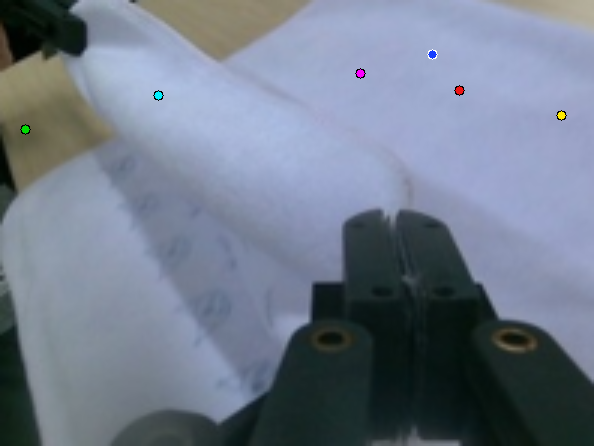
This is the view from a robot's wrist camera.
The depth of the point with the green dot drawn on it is 47.3 centimeters.
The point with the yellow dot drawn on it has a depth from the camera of 27.5 centimeters.
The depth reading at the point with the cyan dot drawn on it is 25.6 centimeters.
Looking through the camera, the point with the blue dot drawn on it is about 35.1 centimeters away.
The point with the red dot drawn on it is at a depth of 31.5 centimeters.
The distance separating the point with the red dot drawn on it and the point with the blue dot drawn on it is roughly 5.0 centimeters.
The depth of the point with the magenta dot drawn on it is 36.1 centimeters.
